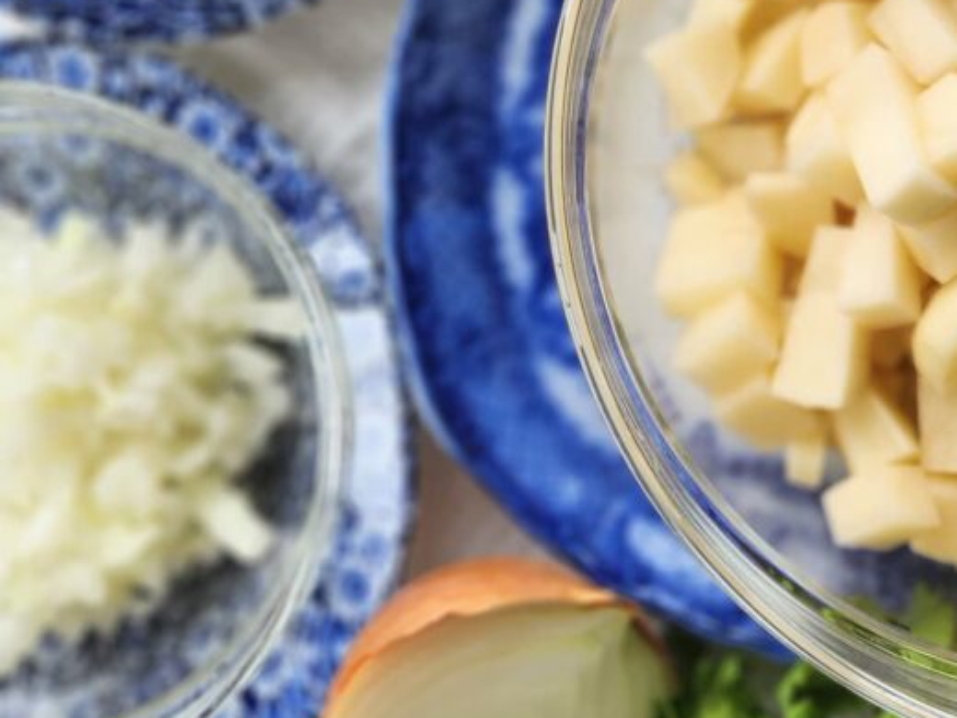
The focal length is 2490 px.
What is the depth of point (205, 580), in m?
0.58
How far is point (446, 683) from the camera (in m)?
0.54
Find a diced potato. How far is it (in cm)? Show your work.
Location: (889, 138)
Opposite edges: (856, 57), (921, 221)
Span in the image = √((921 - 856)² + (221 - 57)²) = 176 px
Actual span ≈ 3.4 cm
Distance from the camera = focal length × actual span / span in the image = 2490 × 3.4 / 176 = 48.1 cm
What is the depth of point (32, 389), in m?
0.55
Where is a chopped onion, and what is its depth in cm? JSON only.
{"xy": [490, 713], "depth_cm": 54.8}
